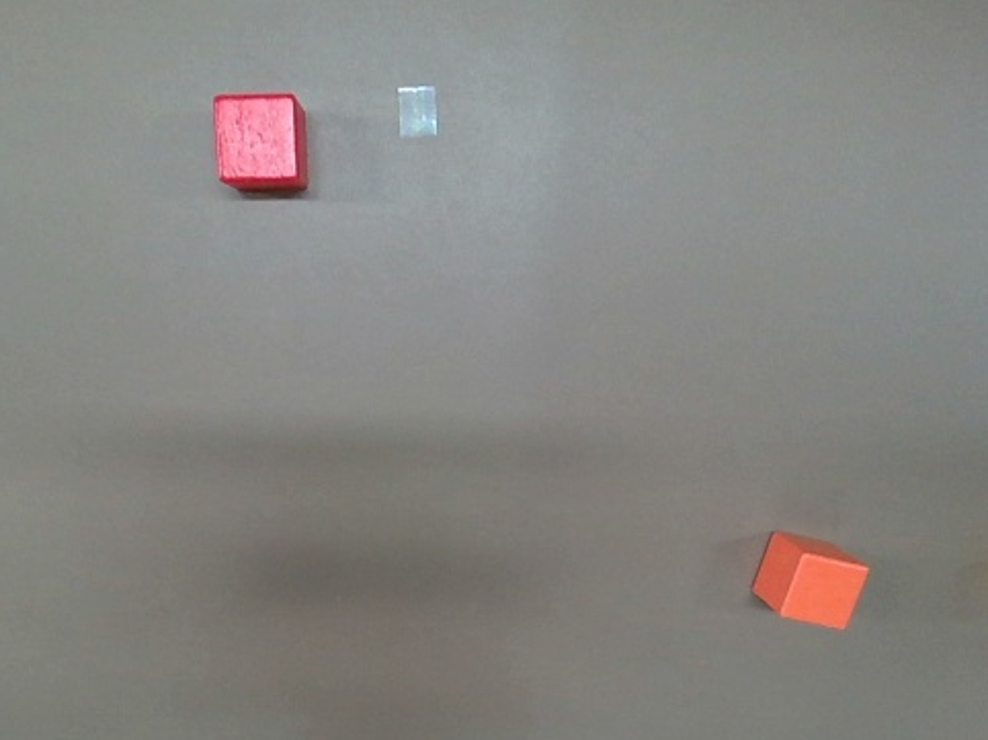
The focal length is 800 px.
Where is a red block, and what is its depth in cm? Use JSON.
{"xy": [257, 126], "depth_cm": 47.7}
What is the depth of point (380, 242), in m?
0.53
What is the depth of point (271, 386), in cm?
55.7
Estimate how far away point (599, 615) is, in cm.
60.2
